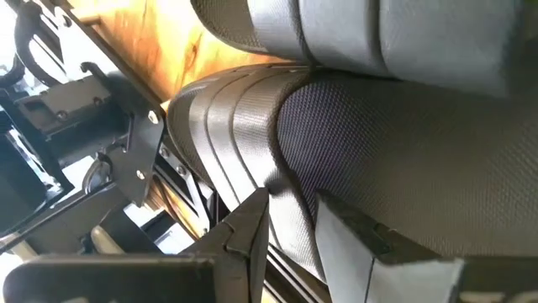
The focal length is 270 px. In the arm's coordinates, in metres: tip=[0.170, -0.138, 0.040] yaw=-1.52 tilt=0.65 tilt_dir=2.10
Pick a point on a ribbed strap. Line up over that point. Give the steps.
Ribbed strap: at (245, 119)
Spot straight below the gripper: (296, 201)
Offset right in the picture ~ -0.027 m
Offset up in the picture ~ 0.027 m
Picture right, in the arm's axes = (cos(yaw), sin(yaw)) = (cos(-1.52), sin(-1.52)) = (0.051, -0.999)
Picture up, in the arm's axes = (-sin(yaw), cos(yaw)) = (0.999, 0.051)
Move = offset right * picture right + offset up * picture up = -0.027 * (0.051, -0.999) + 0.027 * (0.999, 0.051) = (0.026, 0.028) m
New position = tip + move = (0.170, -0.138) + (0.026, 0.028) = (0.196, -0.110) m
Length of the move = sqrt(0.026**2 + 0.028**2) = 0.038 m
Lined up already (within 0.02 m)? 0.038 >= 0.02, so no
